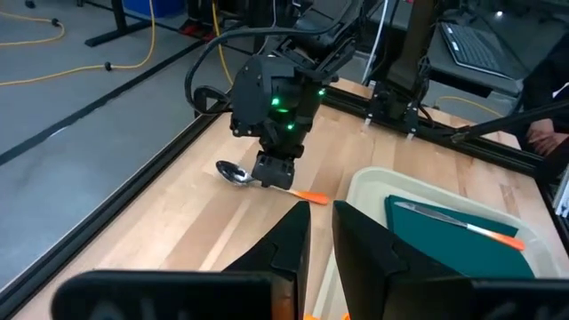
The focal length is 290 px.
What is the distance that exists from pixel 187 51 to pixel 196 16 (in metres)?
0.658

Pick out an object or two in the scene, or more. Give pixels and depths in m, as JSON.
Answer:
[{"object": "spoon", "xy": [235, 173], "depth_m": 0.498}]

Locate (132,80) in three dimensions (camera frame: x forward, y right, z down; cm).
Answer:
(221.9, -120.4, -64.1)

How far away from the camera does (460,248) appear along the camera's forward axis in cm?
47.7

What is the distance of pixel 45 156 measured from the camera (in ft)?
5.124

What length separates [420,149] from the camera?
26.41 inches

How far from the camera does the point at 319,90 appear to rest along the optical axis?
1.237 feet

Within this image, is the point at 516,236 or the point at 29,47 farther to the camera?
the point at 29,47

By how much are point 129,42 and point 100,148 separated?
146.6 cm

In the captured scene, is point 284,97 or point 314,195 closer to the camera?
point 284,97

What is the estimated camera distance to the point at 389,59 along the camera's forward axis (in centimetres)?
89.7

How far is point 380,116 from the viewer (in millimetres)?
704

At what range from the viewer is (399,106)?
686mm

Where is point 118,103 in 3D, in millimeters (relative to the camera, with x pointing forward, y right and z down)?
(1989, -1173, -414)

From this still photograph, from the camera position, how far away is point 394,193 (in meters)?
0.547

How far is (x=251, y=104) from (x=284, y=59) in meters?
0.067

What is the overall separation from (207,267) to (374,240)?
36.1cm

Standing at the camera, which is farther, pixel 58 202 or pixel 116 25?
pixel 116 25
